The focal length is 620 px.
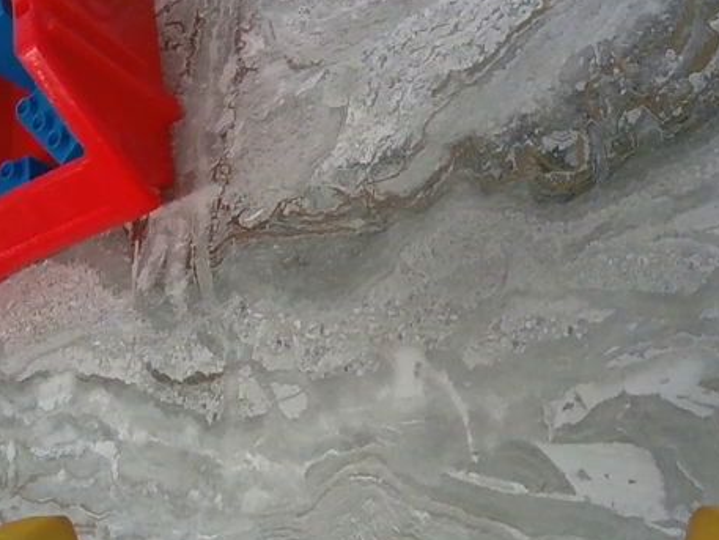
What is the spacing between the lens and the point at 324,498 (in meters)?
0.206

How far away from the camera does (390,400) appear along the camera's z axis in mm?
205

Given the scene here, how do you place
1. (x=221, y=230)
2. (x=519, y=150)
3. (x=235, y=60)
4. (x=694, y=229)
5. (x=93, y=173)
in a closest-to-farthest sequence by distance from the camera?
(x=694, y=229), (x=519, y=150), (x=93, y=173), (x=221, y=230), (x=235, y=60)

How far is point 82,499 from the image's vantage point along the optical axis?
25.4cm

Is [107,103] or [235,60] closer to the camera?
[107,103]

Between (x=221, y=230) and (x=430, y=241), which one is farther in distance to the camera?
(x=221, y=230)

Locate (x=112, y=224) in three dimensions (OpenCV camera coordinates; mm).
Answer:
(-98, -18, 249)

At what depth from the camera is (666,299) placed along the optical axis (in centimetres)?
17.5

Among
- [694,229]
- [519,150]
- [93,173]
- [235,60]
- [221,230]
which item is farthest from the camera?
[235,60]

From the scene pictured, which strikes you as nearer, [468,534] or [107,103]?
[468,534]

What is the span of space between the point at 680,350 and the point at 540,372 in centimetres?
4.0

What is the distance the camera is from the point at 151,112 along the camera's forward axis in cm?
26.7

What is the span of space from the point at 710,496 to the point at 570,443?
3.8 cm

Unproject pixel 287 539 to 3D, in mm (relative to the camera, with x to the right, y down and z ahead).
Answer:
(-25, 94, 208)

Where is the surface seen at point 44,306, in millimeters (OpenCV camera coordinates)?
(-149, 17, 294)

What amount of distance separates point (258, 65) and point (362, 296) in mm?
118

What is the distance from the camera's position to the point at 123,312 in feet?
0.886

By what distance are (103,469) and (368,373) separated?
12.7 cm

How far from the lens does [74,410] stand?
0.269m

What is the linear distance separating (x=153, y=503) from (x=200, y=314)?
77 mm

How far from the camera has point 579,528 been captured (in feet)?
0.555

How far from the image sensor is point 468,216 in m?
0.209

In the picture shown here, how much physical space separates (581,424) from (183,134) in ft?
0.673
